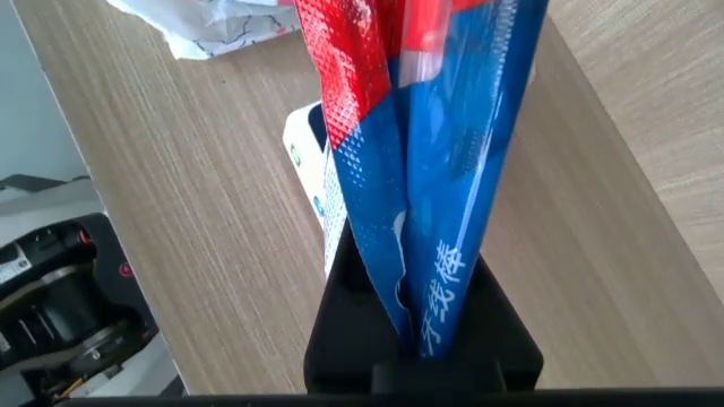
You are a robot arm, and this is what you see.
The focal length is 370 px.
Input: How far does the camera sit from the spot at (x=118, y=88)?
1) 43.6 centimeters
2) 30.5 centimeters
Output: 2)
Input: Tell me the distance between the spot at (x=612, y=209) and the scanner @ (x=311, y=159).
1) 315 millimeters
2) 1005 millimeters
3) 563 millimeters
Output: 1)
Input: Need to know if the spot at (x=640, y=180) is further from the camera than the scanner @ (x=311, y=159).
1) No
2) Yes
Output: 2)
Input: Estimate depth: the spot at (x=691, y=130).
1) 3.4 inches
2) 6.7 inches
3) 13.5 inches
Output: 3)
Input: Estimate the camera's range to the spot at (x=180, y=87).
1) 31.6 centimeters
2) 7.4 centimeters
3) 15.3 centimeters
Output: 1)
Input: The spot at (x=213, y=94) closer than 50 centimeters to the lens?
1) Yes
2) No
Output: 1)
